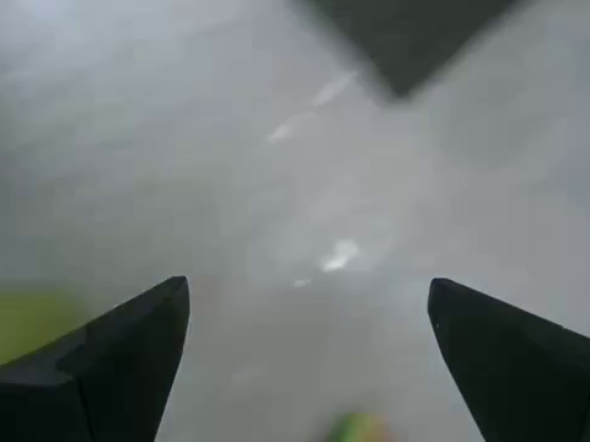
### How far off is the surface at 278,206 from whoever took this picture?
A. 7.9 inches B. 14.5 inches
A

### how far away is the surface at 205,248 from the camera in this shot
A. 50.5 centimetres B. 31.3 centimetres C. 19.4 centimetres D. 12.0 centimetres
C

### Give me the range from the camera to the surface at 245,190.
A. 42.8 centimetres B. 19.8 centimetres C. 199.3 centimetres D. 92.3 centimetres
B

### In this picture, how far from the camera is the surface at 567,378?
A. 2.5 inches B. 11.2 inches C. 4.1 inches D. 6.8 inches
A

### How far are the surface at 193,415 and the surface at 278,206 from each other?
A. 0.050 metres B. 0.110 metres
B

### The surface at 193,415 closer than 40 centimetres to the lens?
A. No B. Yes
B

